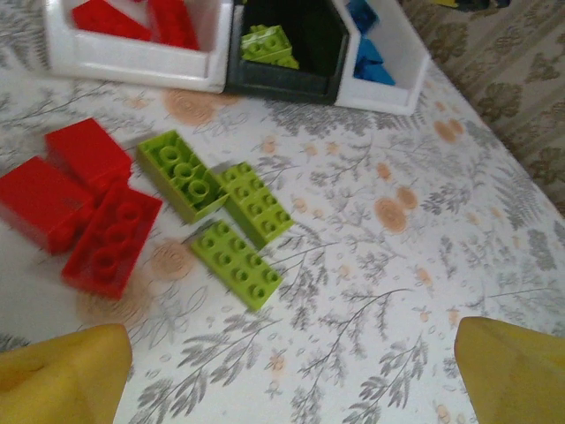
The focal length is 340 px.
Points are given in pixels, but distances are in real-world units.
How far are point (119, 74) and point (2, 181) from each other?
0.109 meters

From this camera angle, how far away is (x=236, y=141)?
30.3 cm

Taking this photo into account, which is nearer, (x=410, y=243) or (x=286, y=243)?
(x=286, y=243)

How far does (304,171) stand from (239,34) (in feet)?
0.418

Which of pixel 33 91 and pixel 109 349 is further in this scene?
pixel 33 91

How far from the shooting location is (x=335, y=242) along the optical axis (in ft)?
0.989

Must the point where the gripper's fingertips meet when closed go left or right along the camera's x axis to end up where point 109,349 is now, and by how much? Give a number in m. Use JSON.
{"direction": "left", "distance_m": 0.046}

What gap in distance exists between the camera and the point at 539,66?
53.2 centimetres

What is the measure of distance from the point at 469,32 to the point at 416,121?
0.856 feet

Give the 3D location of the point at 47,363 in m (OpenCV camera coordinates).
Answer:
(-0.050, 0.031, 0.071)

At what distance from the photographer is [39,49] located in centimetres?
25.6

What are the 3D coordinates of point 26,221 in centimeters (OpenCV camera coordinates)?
(-13.3, 0.4, 17.4)

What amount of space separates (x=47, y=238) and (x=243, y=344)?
13.0 centimetres

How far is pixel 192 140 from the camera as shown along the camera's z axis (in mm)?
282

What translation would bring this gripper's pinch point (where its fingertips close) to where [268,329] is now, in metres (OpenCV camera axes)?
(-0.013, 0.046, 0.143)

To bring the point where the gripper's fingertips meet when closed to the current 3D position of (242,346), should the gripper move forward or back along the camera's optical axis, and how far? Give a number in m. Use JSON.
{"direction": "forward", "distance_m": 0.130}

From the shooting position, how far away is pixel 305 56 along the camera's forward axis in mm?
370

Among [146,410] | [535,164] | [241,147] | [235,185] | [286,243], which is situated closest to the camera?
[146,410]

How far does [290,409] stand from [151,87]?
26.7 cm

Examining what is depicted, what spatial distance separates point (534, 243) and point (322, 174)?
13.14 inches

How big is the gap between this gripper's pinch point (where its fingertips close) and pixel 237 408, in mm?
143

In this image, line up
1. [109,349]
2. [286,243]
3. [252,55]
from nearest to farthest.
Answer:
[109,349]
[286,243]
[252,55]

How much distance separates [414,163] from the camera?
1.363 ft

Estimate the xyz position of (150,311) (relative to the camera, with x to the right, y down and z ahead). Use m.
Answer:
(-0.082, 0.060, 0.209)

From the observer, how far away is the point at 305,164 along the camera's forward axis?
32.9 centimetres

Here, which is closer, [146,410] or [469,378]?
[469,378]

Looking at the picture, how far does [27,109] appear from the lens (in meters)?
0.231
